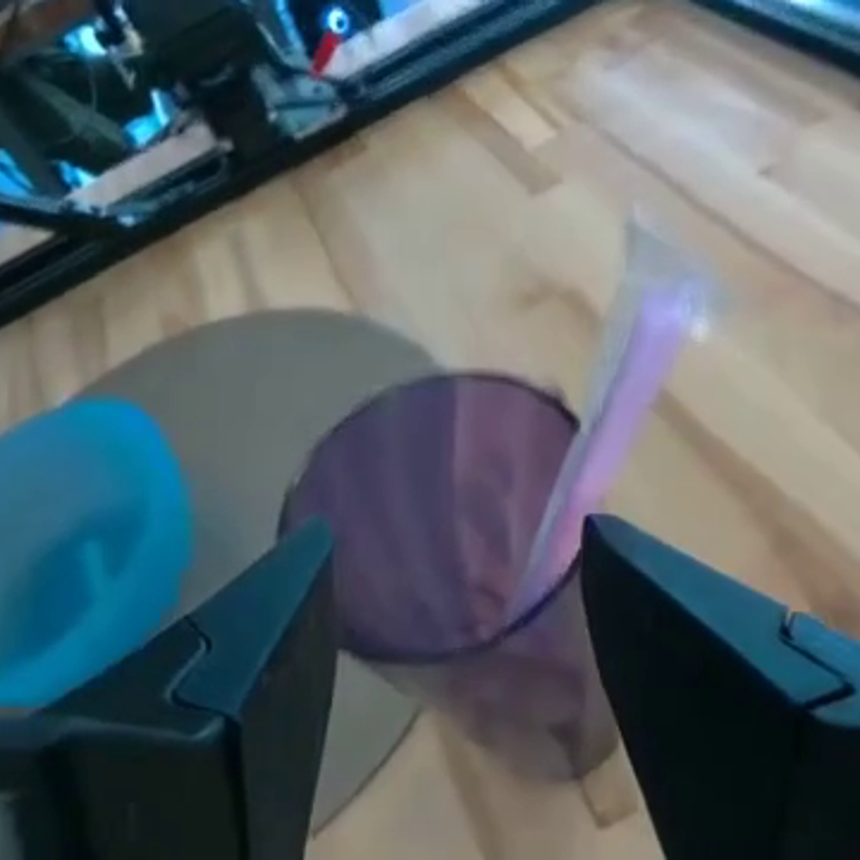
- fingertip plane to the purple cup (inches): 5.1
